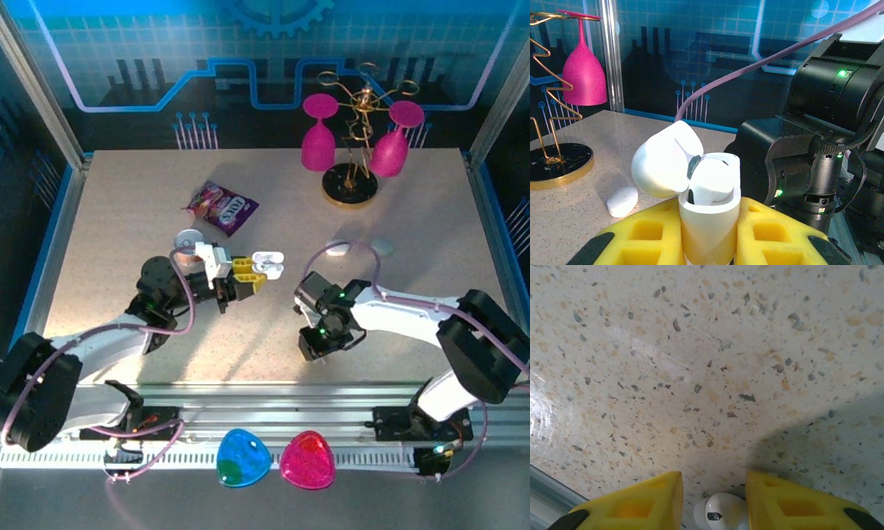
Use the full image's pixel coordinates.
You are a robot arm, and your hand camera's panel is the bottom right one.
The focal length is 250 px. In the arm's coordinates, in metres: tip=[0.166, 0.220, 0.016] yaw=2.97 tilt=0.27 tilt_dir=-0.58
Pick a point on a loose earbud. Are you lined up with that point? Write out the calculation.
Loose earbud: pixel (720, 515)
Spot straight below the gripper: (718, 472)
Error right in the image ≈ 0.003 m
Error up in the image ≈ -0.013 m
Image right, in the arm's axes = (cos(yaw), sin(yaw)) = (cos(2.97), sin(2.97)) = (-0.985, 0.171)
Image up, in the arm's axes = (-sin(yaw), cos(yaw)) = (-0.171, -0.985)
Move = error right · image right + error up · image up = 0.003 · (-0.985, 0.171) + (-0.013) · (-0.171, -0.985) = (-0.001, 0.013) m
New position = tip + move = (0.166, 0.220) + (-0.001, 0.013) = (0.165, 0.233) m
Length of the move = √((-0.001)² + 0.013²) = 0.013 m
Lined up (within 0.02 m)? 0.013 < 0.02, so yes
